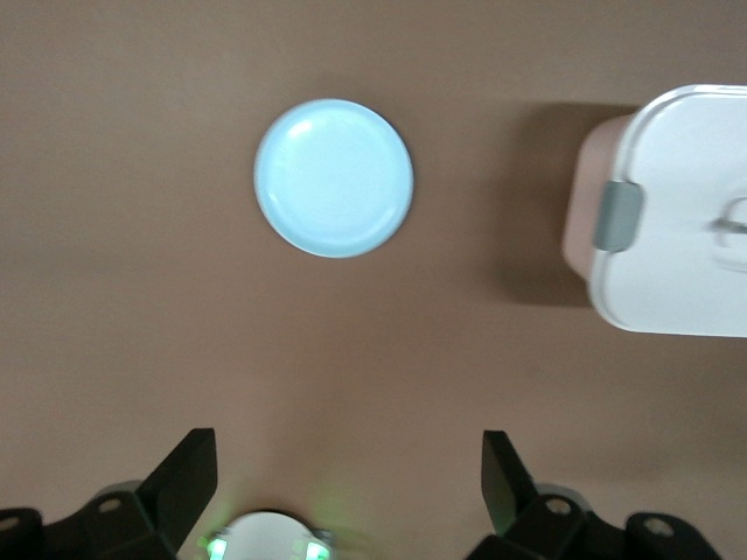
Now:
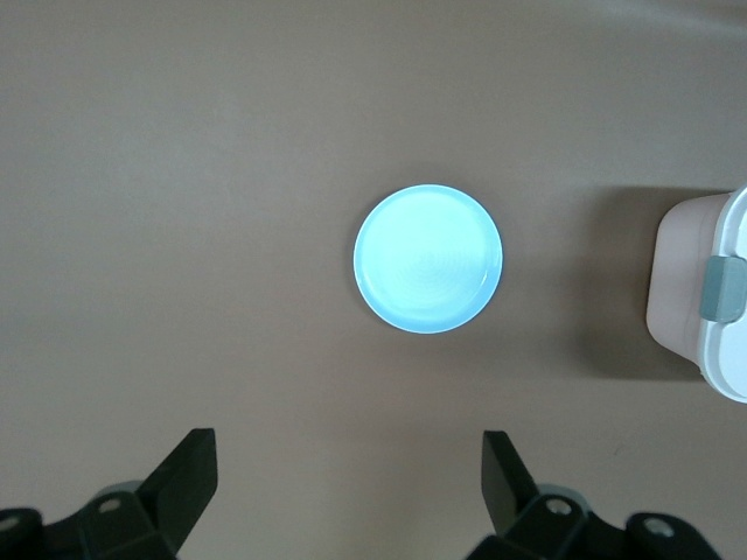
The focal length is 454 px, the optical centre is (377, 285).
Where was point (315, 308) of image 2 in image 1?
[225, 230]
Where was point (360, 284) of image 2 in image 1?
[265, 206]
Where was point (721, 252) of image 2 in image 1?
[616, 177]
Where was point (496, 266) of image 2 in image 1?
[406, 187]
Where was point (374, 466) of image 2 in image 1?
[294, 381]
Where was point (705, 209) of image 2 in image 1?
[617, 127]
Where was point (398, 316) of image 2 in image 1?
[308, 240]
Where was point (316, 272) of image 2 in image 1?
[223, 193]
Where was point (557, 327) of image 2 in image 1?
[473, 250]
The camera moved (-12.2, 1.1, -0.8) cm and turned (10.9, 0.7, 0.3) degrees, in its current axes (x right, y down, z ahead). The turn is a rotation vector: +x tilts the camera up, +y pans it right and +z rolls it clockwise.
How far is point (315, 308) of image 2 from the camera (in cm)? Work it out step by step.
Match in image 1: (225, 230)
Lens distortion: small
With the camera's turn undone = (225, 230) rotated by (-10.9, -0.7, -0.3) degrees = (219, 317)
Shift in x = 219 - 315 = -96 px
Pixels from centre = 219 - 377 = -158 px
Depth = (focal length * move right - pixels from centre * move ahead) / shift = (454 * (-12.2) - (-158) * (-0.8)) / (-96) = (-5538.8 - 126.4) / (-96) = -5665.2 / (-96) = 59.0 cm
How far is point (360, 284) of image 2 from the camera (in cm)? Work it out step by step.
Match in image 1: (265, 206)
Lens distortion: small
With the camera's turn undone = (265, 206) rotated by (-10.9, -0.7, -0.3) degrees = (261, 294)
Shift in x = 261 - 360 = -99 px
Pixels from centre = 261 - 377 = -116 px
Depth = (focal length * move right - pixels from centre * move ahead) / shift = (454 * (-12.2) - (-116) * (-0.8)) / (-99) = (-5538.8 - 92.8) / (-99) = -5631.6 / (-99) = 56.9 cm
